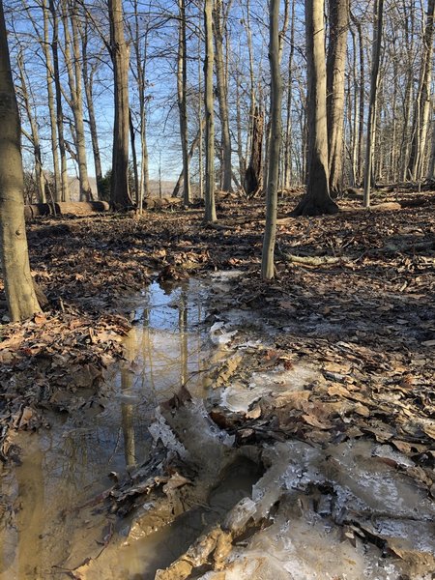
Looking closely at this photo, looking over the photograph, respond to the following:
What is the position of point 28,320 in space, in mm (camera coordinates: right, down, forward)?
(-2240, 361, 4898)

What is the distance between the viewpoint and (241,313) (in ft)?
18.2

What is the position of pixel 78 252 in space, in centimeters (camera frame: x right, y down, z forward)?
(-297, -80, 886)

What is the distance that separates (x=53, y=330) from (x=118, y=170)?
41.5 feet

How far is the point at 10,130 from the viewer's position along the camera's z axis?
4.32 metres

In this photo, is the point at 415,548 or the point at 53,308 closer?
the point at 415,548

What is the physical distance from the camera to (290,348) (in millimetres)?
4258

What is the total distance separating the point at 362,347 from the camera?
13.5 feet

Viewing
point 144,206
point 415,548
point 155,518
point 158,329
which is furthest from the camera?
point 144,206

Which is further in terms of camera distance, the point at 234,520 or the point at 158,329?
the point at 158,329

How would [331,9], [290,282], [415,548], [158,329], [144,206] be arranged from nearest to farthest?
[415,548] < [158,329] < [290,282] < [331,9] < [144,206]

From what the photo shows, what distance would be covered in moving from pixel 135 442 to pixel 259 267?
4.99 m

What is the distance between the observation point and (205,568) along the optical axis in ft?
6.34

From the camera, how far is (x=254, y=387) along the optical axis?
3.60 meters

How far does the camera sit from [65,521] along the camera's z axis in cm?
234

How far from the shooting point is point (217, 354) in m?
4.38

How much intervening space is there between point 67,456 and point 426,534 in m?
2.27

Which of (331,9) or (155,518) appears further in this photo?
(331,9)

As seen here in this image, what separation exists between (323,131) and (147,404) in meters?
10.4

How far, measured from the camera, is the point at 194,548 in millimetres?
2031

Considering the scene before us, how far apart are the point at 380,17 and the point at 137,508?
38.2ft

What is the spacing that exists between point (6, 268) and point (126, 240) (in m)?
5.63

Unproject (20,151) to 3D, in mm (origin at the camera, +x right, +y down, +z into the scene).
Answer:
(-2170, -1530, 4559)
